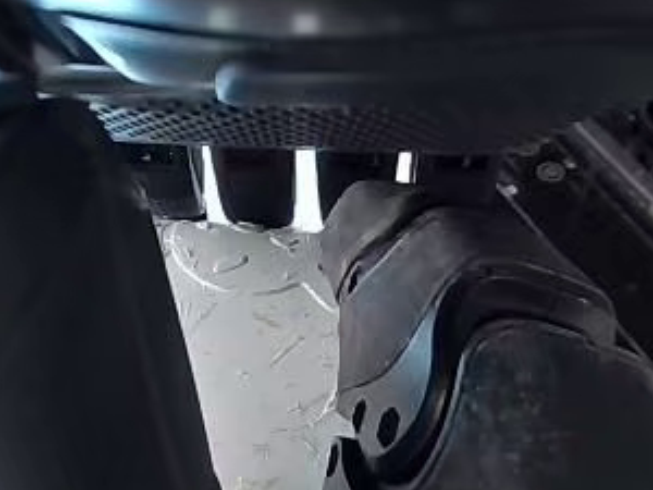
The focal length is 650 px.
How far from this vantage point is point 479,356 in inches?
2.82

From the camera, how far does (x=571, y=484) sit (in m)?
0.064

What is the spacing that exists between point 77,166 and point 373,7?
2.7 cm

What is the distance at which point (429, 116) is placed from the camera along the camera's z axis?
6.8 centimetres

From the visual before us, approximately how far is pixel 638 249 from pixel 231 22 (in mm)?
346

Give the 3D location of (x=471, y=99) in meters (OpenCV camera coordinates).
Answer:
(0.014, -0.014, 0.064)

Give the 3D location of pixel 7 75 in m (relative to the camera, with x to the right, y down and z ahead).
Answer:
(-0.025, -0.014, 0.053)

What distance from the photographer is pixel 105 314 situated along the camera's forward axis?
5.7cm

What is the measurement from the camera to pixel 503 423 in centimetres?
6.8

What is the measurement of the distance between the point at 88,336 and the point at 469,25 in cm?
4.1

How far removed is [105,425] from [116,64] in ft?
0.101

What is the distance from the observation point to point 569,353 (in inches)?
2.84

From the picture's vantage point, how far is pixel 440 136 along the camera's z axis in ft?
0.241

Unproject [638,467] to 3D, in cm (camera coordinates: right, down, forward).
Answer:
(3.2, 2.3, 6.6)

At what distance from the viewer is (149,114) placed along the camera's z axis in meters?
0.072

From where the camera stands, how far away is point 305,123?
2.81 inches
